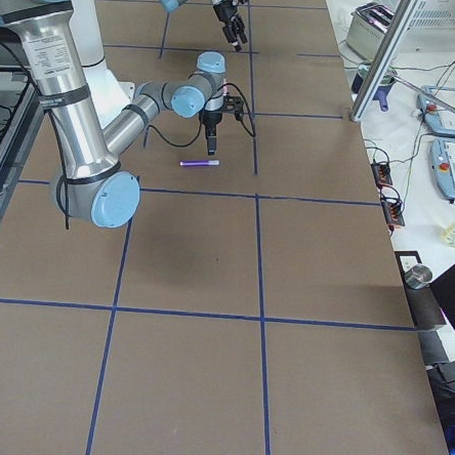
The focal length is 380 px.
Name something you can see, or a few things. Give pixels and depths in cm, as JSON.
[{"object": "purple highlighter pen", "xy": [215, 162], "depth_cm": 131.5}, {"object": "blue saucepan with lid", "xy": [390, 76], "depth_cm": 163.1}, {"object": "silver toaster", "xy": [369, 24], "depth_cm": 174.4}, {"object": "aluminium frame post", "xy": [400, 33], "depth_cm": 113.6}, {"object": "orange power strip", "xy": [382, 173], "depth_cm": 137.9}, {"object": "small metal cup", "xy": [419, 277], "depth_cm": 108.9}]
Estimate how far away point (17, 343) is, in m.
0.973
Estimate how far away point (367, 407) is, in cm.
88.9
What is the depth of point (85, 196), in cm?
74.5
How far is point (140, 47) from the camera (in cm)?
171.3
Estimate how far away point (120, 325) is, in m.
0.999
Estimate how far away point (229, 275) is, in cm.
107.9
